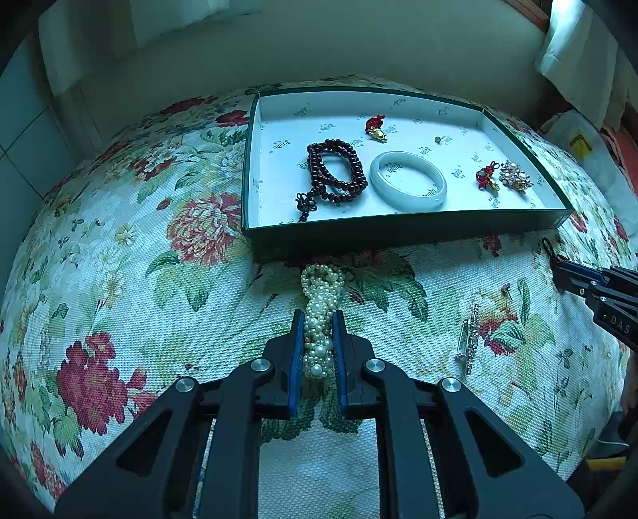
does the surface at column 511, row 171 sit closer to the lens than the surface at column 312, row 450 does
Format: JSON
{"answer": false}
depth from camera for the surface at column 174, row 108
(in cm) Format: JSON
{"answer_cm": 34.6}
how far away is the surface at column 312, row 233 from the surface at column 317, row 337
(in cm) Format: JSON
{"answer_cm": 5.5}
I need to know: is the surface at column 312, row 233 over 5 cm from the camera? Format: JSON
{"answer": true}
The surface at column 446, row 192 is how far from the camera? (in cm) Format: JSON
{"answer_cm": 18.3}
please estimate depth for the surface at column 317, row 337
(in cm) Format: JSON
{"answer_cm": 11.8}
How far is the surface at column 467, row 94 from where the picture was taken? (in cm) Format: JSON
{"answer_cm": 47.4}
